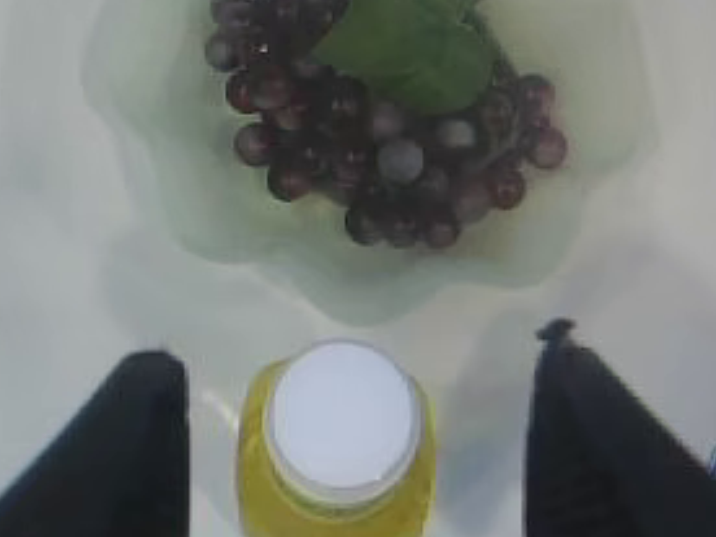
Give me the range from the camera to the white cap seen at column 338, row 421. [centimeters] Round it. Around 33 cm.
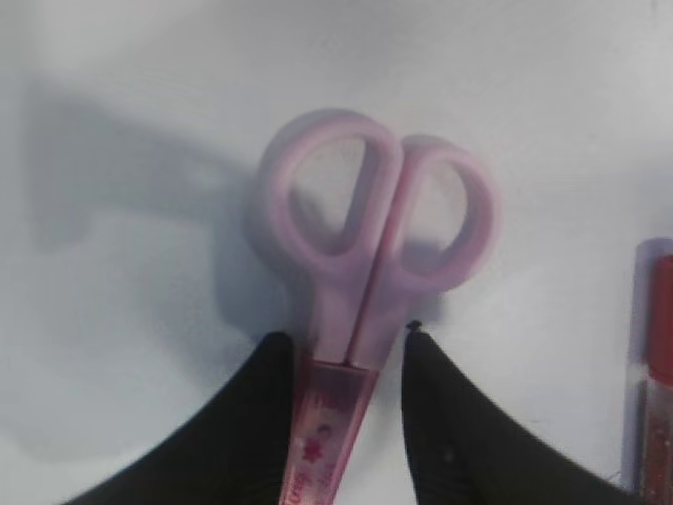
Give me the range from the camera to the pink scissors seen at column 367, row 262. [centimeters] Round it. Around 12 cm.
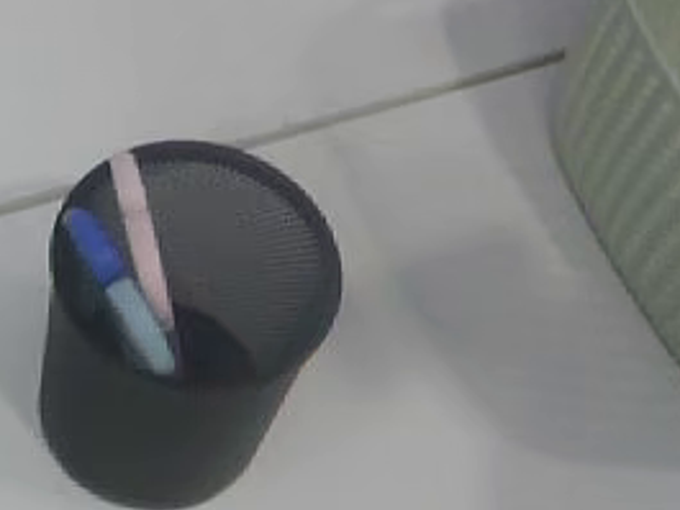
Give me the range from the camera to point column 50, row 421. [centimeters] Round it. Around 40 cm.
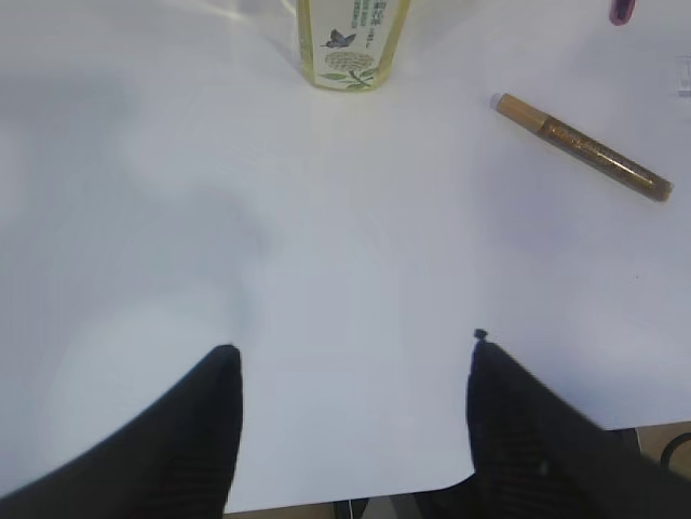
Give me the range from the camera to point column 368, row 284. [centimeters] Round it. Around 35 cm.
